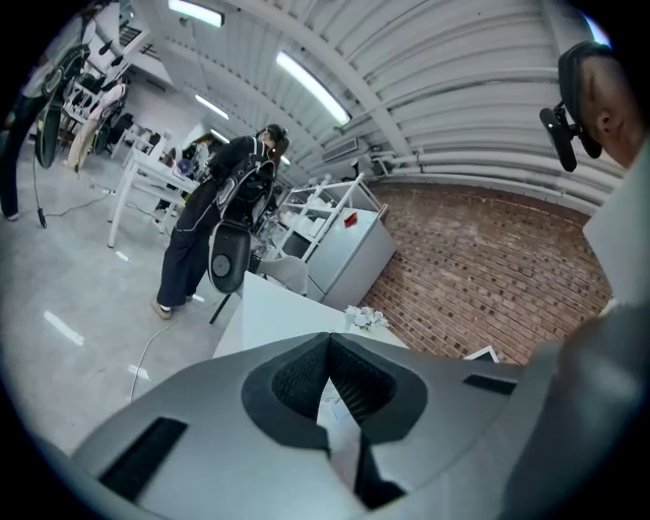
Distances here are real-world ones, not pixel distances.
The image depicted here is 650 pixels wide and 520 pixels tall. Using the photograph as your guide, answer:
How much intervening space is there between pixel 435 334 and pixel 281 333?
51.46 inches

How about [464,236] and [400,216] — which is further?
[400,216]

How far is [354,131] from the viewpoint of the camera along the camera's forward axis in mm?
2194

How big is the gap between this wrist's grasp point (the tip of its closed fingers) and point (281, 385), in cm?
5.7

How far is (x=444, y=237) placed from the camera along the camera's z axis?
1.374m

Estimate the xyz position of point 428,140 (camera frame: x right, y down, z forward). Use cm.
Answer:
(136.2, -158.8, 155.7)

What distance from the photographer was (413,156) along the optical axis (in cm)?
156.2

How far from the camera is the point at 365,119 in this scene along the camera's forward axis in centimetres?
184.3

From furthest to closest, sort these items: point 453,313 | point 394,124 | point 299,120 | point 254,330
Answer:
1. point 299,120
2. point 394,124
3. point 453,313
4. point 254,330

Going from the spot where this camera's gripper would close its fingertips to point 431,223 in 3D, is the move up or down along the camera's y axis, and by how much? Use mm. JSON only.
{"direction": "up", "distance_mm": 442}

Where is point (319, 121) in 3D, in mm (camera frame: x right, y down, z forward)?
(-151, -2616, 2372)

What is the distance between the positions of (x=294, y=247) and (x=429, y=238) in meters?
1.800

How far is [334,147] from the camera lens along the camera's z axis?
265.4cm

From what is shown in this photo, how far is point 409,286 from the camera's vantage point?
1.427m

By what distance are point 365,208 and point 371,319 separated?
1734mm

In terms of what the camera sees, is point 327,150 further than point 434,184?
Yes

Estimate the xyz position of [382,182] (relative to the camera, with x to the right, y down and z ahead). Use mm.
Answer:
(995, -1368, 2532)

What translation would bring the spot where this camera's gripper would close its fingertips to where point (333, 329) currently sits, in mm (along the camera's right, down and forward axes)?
(19, 256, 516)

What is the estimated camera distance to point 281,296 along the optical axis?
61.5 cm

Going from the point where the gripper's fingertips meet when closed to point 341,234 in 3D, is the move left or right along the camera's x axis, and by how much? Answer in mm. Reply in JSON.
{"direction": "right", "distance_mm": 139}

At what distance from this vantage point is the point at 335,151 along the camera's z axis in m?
2.630

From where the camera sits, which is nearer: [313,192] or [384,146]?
[384,146]

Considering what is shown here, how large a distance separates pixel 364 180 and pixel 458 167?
5.665ft

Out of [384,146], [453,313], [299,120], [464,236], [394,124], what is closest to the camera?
[453,313]

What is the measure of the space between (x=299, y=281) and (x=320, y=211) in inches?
46.08

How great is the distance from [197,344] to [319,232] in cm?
155.6

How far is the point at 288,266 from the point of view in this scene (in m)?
1.416
